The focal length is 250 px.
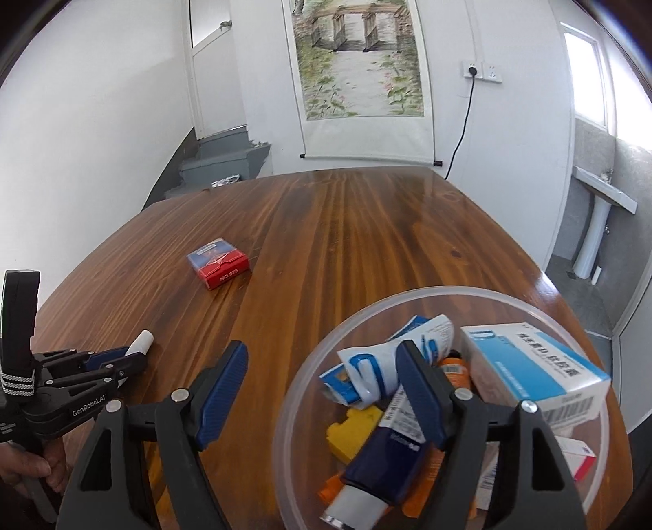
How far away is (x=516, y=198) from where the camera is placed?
81.0 centimetres

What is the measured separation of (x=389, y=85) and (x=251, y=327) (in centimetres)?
116.8

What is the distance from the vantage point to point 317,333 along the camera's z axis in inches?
8.09

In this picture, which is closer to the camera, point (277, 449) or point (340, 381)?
point (277, 449)

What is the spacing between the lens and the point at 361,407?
116 mm

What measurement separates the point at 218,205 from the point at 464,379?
1.921 ft

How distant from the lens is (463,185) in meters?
0.940

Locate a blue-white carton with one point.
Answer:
(534, 367)

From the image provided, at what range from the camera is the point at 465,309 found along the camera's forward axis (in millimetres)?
176

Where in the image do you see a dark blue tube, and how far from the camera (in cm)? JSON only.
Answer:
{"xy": [383, 453], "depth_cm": 8.0}

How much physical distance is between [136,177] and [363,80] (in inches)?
66.20

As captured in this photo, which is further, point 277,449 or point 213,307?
point 213,307

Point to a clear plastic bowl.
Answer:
(285, 408)

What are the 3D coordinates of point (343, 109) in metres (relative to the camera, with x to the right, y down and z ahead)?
(0.112, -0.843, 1.039)

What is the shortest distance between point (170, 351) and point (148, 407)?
16.7cm

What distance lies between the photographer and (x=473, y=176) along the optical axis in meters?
0.884

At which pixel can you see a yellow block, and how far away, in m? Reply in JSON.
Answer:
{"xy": [355, 428], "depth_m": 0.109}

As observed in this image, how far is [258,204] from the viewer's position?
1.630 ft

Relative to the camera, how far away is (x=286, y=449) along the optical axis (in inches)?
3.96

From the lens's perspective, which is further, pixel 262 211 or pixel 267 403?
pixel 262 211

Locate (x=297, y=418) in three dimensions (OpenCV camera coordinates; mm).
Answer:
(-13, 74, 119)
